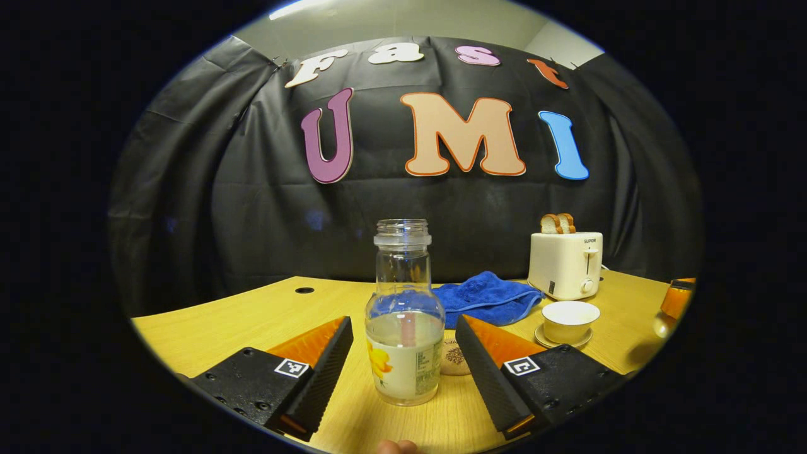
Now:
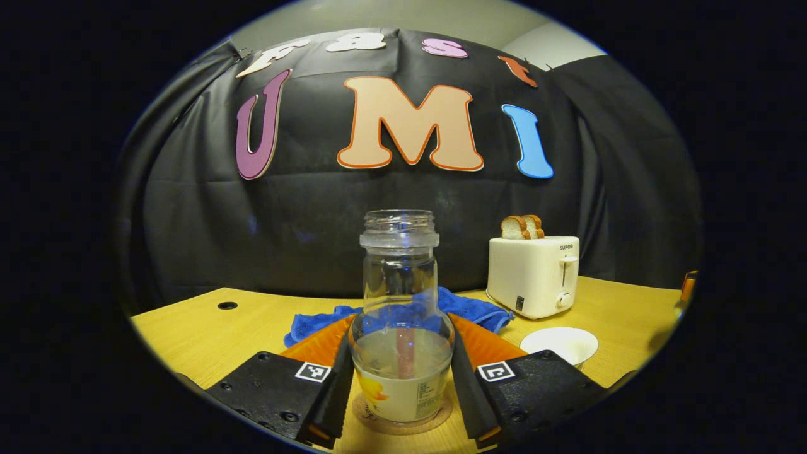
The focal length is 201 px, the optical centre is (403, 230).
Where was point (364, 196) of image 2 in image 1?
[428, 198]
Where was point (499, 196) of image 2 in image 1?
[540, 196]
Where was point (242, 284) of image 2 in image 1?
[315, 273]
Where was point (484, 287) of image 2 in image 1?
[527, 273]
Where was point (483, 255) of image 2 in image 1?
[526, 247]
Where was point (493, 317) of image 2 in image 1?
[527, 295]
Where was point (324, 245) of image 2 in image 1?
hidden
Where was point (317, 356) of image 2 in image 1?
on the gripper
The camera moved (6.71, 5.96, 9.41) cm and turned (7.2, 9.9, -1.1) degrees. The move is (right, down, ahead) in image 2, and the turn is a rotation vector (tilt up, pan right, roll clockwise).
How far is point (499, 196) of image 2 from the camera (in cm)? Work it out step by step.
Match in image 1: (540, 196)
Lens distortion: too large to triangulate
Depth by eye ~ 46.8 cm
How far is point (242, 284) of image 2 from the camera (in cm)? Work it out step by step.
Match in image 1: (315, 273)
Lens distortion: too large to triangulate
Depth by eye ~ 40.8 cm
